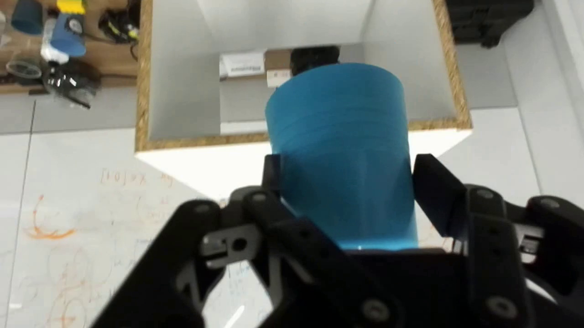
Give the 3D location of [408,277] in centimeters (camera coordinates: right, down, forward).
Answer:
(3.0, 2.9, 8.8)

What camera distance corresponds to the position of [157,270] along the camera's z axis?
86 millimetres

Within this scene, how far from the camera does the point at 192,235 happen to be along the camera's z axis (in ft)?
0.329

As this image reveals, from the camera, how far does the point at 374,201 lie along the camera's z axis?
0.143m

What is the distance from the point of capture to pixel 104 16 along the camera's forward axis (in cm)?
100.5

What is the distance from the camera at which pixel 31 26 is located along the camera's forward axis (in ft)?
3.049

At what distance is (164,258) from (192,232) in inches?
0.50

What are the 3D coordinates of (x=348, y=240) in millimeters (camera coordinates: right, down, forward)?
(23, 31, 139)

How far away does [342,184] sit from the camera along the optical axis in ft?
0.473

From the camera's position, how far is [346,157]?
0.480 feet

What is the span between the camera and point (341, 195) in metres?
0.143

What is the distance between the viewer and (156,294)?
7.9 cm

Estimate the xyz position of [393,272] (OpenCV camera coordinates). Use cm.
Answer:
(2.7, 2.9, 8.9)
